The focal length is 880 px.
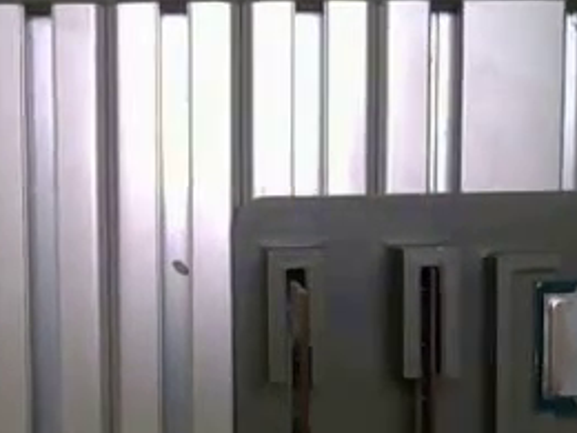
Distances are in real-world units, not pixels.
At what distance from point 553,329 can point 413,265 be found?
4.5 cm

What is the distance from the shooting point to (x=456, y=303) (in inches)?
9.47

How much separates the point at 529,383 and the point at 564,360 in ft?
0.038

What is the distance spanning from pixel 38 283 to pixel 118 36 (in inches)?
3.02

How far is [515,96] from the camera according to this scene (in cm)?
26.6

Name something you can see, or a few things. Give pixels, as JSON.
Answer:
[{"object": "ram", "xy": [296, 407]}]

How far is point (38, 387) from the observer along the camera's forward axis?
258 millimetres

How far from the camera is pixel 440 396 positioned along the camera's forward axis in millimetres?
257

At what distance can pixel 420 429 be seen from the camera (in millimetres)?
249

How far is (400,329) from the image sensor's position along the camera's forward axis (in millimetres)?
255

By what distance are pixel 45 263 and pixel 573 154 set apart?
160 mm

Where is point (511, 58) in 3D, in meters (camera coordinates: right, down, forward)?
(0.065, -0.045, 0.266)

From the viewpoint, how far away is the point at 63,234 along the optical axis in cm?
25.8

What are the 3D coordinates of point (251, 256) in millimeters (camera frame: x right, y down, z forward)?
(-11, 12, 257)

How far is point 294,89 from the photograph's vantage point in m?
0.264
